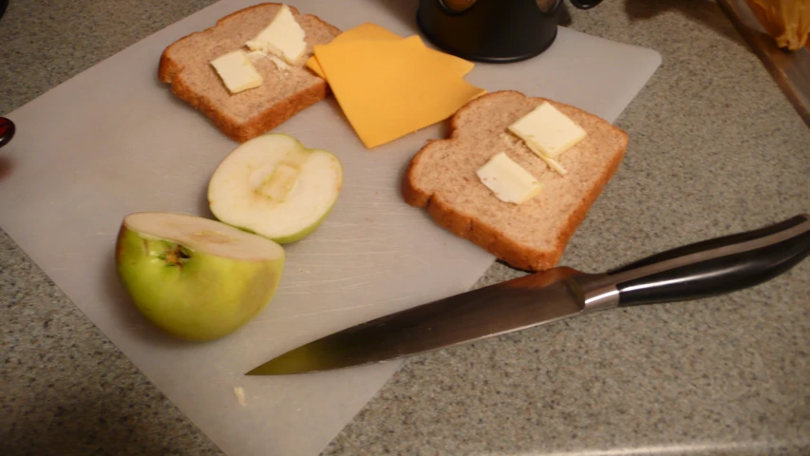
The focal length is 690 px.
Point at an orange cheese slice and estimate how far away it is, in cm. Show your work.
Pixel: (391, 86)
Edge pixels: (321, 67), (477, 96)
Size in pixels = sqrt((477 - 321)^2 + (96 - 67)^2) = 159 px
Real size ≈ 9.7 cm
Depth = focal length * real size / size in pixels = 690 * 9.7 / 159 = 42.1 cm
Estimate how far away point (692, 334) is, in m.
0.336
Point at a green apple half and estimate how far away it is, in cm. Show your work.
Pixel: (196, 273)
Edge pixels: (116, 252), (273, 292)
Size in pixels = sqrt((273 - 116)^2 + (292 - 252)^2) = 162 px
Real size ≈ 7.0 cm
Depth = focal length * real size / size in pixels = 690 * 7.0 / 162 = 29.8 cm
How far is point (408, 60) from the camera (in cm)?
43.8
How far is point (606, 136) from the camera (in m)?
0.399
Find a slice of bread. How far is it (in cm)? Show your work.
Pixel: (500, 218)
Edge pixels: (402, 184), (612, 175)
Size in pixels = sqrt((612 - 402)^2 + (184 - 175)^2) = 210 px
Real size ≈ 11.5 cm
Depth = focal length * real size / size in pixels = 690 * 11.5 / 210 = 37.8 cm
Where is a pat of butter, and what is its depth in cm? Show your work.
Pixel: (548, 130)
Edge pixels: (512, 123), (584, 137)
Size in pixels = sqrt((584 - 512)^2 + (137 - 123)^2) = 73 px
Real size ≈ 4.1 cm
Depth = focal length * real size / size in pixels = 690 * 4.1 / 73 = 38.8 cm
